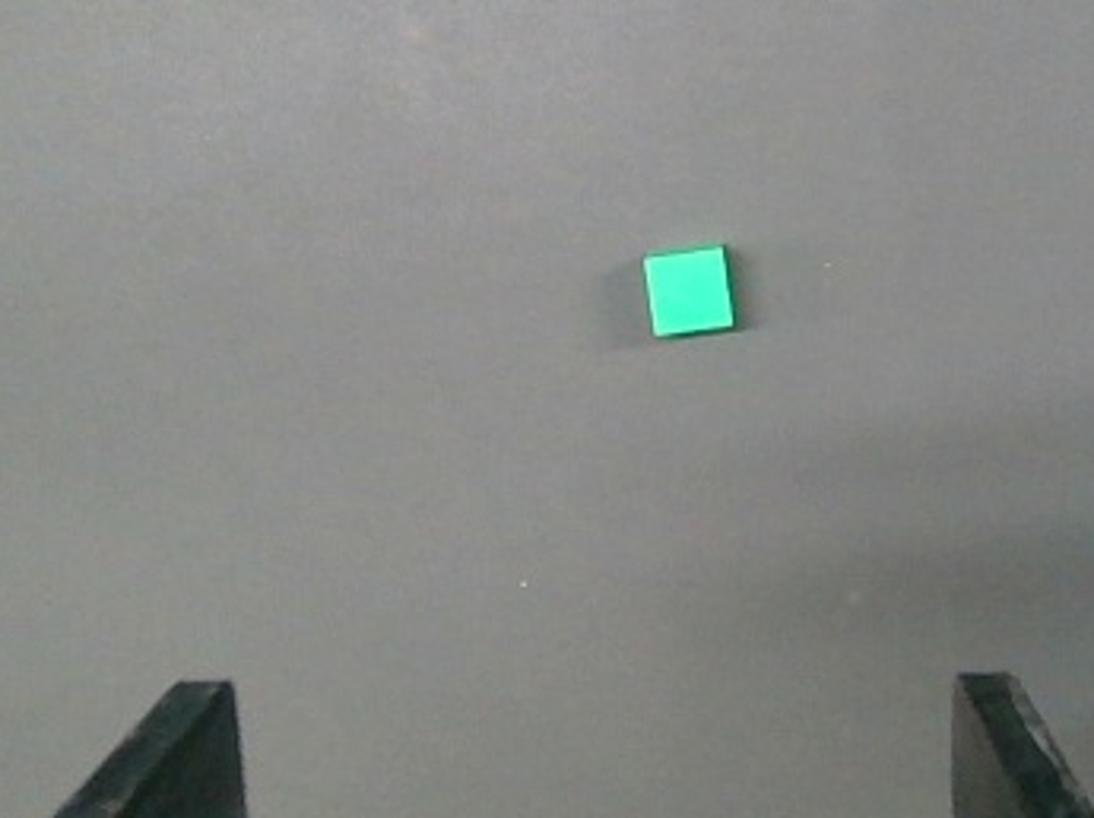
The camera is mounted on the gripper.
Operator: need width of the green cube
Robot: 3.6 cm.
